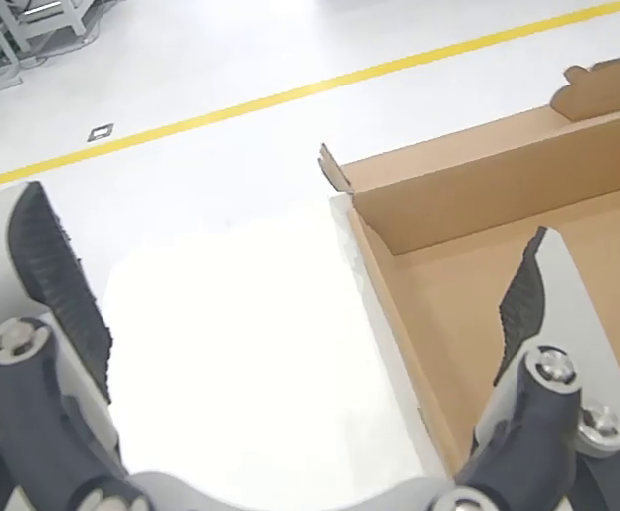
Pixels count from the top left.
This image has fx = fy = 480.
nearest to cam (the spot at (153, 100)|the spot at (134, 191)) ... spot at (134, 191)
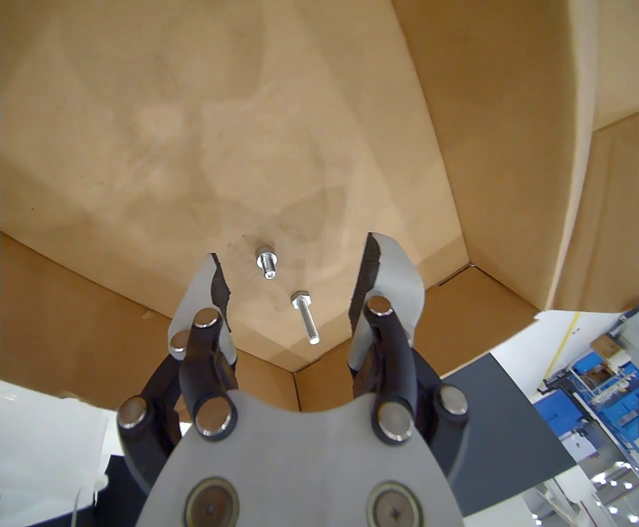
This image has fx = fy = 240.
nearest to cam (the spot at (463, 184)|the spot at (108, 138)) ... spot at (108, 138)
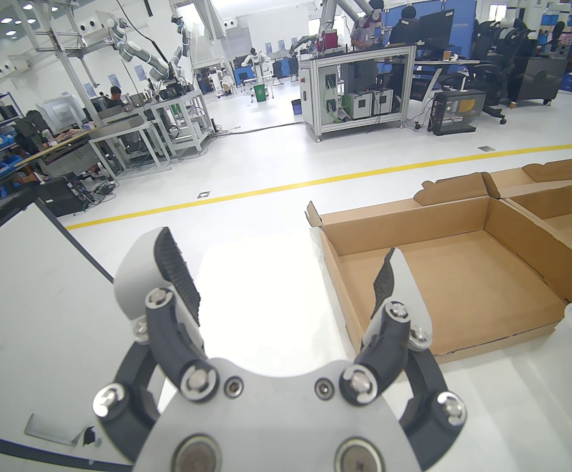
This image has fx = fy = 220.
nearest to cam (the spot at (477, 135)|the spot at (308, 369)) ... spot at (308, 369)
